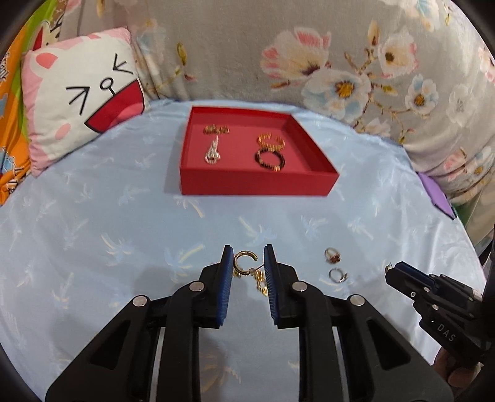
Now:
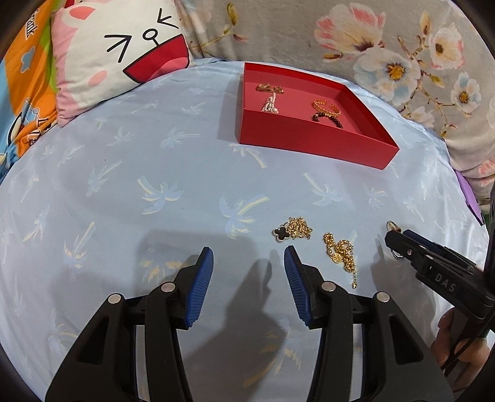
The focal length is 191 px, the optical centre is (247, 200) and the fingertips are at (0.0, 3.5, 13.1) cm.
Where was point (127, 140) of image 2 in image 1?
[91, 198]
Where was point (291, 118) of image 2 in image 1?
[225, 171]
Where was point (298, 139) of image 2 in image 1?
[234, 185]
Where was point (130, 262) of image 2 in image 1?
[102, 304]
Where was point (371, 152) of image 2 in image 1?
[310, 184]
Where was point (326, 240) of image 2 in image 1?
[257, 277]
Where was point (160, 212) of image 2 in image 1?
[120, 263]
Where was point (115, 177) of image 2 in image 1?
[84, 233]
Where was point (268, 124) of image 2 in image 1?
[205, 177]
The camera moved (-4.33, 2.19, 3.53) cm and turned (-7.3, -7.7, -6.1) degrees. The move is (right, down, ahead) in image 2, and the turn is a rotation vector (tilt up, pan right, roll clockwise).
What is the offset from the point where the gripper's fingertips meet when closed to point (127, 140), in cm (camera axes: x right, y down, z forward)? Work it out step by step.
Match in image 1: (91, 198)
Lens distortion: too large to triangulate
Estimated depth ≈ 20.5 cm
Right of the camera ≈ -15.7 cm
Down from the camera ≈ -7.9 cm
From the fingertips = (right, down, depth) − fingertips = (-15.7, -7.9, 20.5) − (0.0, 3.5, 13.1) = (-15.7, -11.4, 7.4) cm
Between the fingers? no
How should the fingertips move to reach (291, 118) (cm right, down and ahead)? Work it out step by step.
Match in image 1: (225, 171)
Lens distortion: too large to triangulate
Estimated depth ≈ 19.6 cm
Right of the camera ≈ 4.9 cm
Down from the camera ≈ -9.2 cm
From the fingertips = (right, down, depth) − fingertips = (4.9, -9.2, 19.6) − (0.0, 3.5, 13.1) = (4.9, -12.7, 6.5) cm
Between the fingers? no
